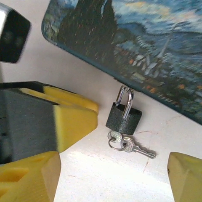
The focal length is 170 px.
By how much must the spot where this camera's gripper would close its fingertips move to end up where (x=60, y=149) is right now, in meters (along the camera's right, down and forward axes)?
(-0.036, 0.001, 0.024)

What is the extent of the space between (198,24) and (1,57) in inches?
5.87

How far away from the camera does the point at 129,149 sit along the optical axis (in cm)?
18.6

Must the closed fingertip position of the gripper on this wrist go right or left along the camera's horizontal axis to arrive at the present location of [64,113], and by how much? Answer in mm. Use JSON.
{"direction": "left", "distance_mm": 33}

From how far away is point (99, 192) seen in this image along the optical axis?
201 mm

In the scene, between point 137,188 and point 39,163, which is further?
point 137,188

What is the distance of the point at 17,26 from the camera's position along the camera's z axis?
5.74 inches

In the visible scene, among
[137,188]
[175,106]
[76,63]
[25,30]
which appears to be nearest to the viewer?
[175,106]

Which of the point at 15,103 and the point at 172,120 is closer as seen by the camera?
the point at 15,103

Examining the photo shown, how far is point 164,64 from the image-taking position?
0.333 feet

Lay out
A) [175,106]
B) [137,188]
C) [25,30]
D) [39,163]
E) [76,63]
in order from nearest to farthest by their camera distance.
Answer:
[39,163] → [175,106] → [25,30] → [137,188] → [76,63]

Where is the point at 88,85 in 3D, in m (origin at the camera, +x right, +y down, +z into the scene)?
(-0.015, -0.020, 0.206)

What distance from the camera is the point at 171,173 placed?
88 millimetres

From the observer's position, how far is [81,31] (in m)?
0.125

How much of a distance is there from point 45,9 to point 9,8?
0.377 feet

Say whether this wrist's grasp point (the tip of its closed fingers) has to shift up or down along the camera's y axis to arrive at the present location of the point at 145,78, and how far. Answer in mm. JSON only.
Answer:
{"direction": "up", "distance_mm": 48}

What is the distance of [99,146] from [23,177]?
0.139m

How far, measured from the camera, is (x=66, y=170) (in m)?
0.220

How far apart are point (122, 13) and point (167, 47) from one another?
4.0cm

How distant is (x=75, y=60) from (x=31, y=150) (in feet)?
0.420

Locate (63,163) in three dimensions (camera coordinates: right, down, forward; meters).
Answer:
(-0.049, 0.082, 0.221)

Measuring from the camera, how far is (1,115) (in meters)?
0.120

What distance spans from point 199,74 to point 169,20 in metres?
0.039

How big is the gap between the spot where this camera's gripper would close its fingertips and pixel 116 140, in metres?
0.100

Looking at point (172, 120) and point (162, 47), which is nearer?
point (162, 47)

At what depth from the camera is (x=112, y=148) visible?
19.4 centimetres

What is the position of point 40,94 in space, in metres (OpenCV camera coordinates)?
(-0.049, -0.005, 0.139)
